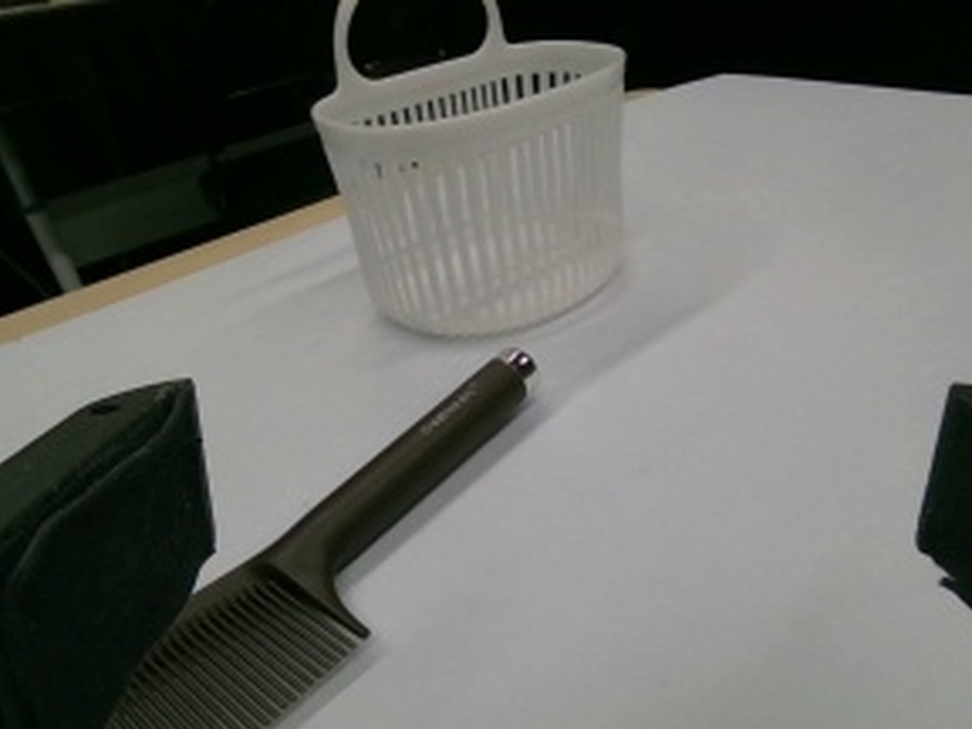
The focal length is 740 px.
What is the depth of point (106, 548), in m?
0.07
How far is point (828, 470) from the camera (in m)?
0.23
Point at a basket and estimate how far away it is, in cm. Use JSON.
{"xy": [470, 143], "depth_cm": 26.0}
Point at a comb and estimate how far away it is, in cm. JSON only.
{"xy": [261, 636], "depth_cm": 19.1}
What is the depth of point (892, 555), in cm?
19.9
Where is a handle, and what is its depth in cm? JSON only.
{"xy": [352, 79], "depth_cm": 31.0}
